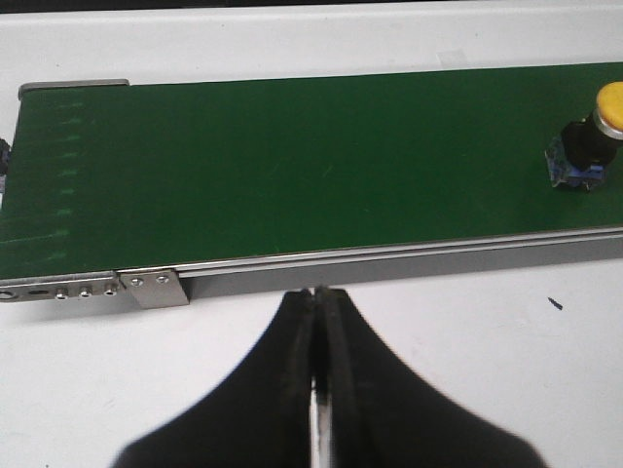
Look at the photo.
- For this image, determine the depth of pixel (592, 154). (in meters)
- 0.321 meters
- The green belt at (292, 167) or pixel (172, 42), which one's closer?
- the green belt at (292, 167)
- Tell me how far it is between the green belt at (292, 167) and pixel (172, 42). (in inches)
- 9.1 inches
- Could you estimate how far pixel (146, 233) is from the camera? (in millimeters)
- 310 millimeters
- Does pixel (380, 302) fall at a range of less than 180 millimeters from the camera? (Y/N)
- N
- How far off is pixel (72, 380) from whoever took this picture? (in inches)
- 13.0 inches
